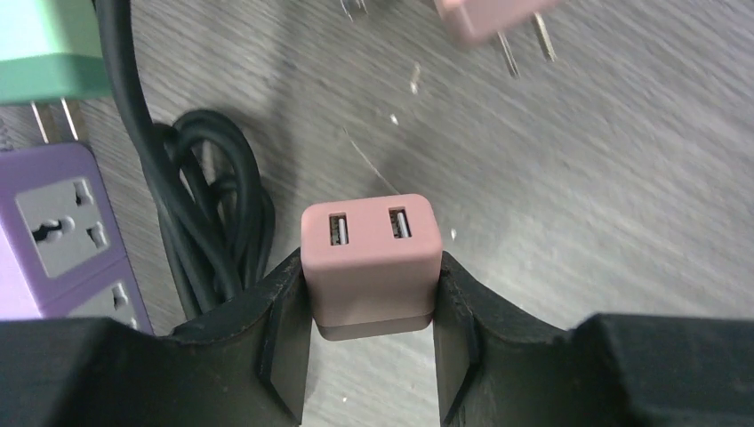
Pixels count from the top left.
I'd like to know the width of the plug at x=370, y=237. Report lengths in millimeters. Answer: 38
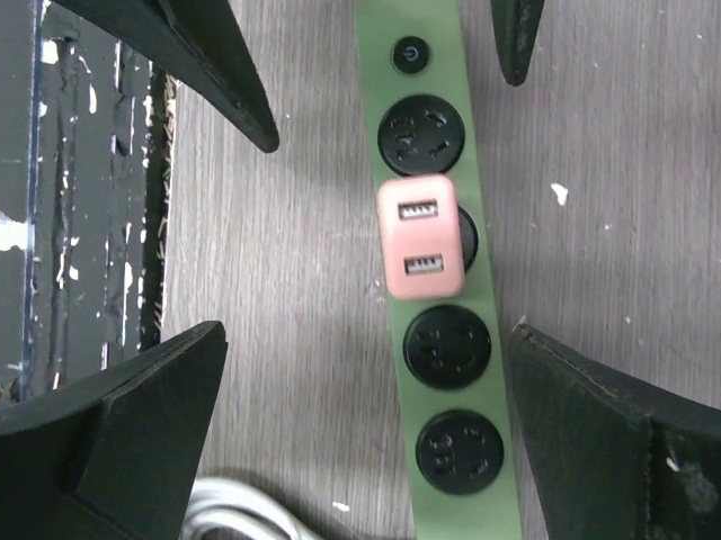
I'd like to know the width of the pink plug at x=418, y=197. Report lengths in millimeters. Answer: 25
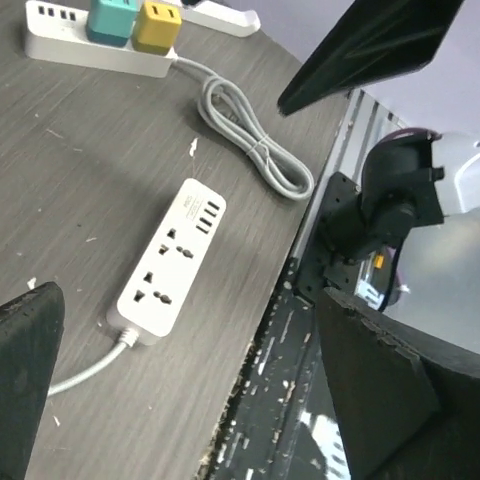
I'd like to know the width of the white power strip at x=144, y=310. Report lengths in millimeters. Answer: 48
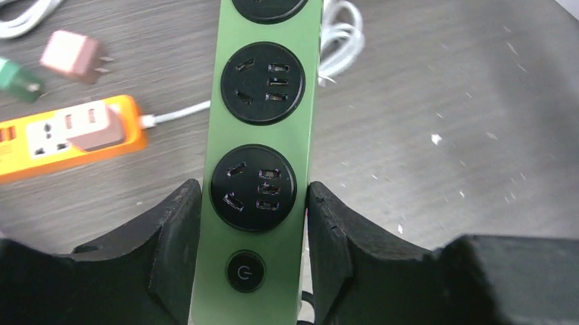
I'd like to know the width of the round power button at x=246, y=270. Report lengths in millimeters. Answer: 16
